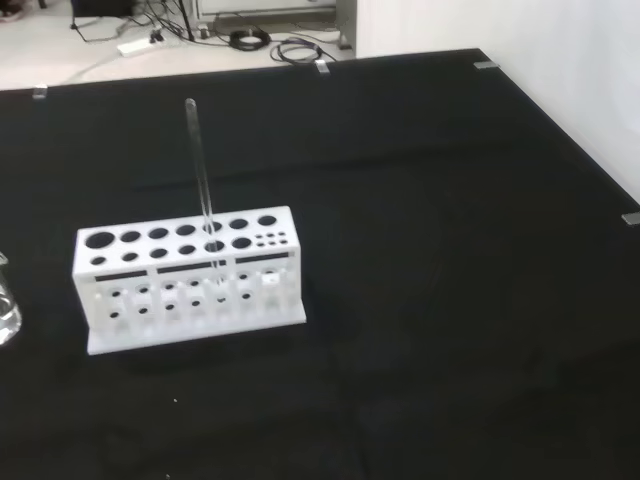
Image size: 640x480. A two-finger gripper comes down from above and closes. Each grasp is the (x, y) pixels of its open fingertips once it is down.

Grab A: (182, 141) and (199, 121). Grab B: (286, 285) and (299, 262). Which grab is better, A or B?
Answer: A

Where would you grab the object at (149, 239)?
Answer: [[173, 125], [209, 141]]

